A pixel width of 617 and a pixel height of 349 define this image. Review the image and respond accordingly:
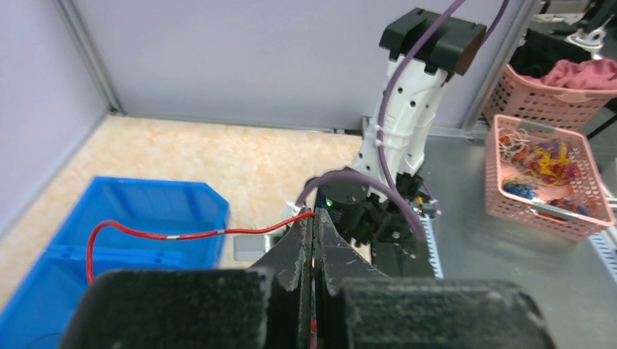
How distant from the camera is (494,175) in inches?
27.16

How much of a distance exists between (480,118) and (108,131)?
104.9 cm

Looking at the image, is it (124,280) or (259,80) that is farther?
(259,80)

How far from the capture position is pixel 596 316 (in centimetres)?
55.2

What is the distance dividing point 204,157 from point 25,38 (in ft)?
1.387

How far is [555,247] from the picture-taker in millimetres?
644

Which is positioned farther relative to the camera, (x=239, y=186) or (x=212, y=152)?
(x=212, y=152)

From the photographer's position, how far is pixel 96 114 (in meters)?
0.854

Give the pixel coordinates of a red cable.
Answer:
[154, 235]

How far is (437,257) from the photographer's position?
2.023ft

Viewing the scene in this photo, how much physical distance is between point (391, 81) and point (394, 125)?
2.01 inches

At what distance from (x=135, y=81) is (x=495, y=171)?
0.941m

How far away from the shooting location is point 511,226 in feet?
2.218

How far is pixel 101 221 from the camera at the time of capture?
0.574 meters

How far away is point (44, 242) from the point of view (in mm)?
593

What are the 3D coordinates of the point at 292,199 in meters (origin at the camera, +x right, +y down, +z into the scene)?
(-0.048, 0.056, 0.698)

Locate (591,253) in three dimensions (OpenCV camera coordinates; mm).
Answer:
(571, 162, 639)
